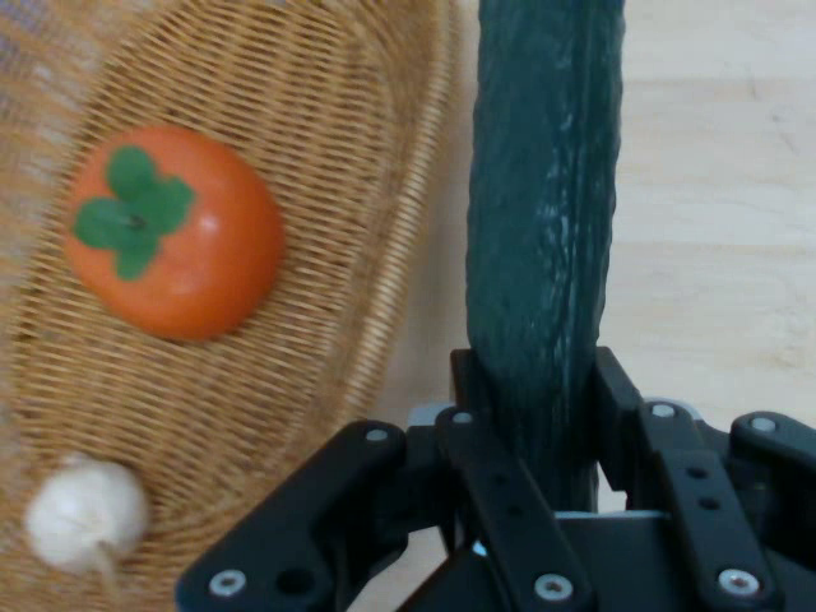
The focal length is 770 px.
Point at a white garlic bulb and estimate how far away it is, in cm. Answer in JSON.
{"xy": [83, 513], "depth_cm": 31.6}
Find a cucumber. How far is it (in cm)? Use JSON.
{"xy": [542, 217], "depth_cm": 16.6}
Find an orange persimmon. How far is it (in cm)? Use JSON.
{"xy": [174, 228], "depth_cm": 30.1}
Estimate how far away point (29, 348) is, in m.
0.37
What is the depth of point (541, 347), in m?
0.17
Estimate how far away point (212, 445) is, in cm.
33.9
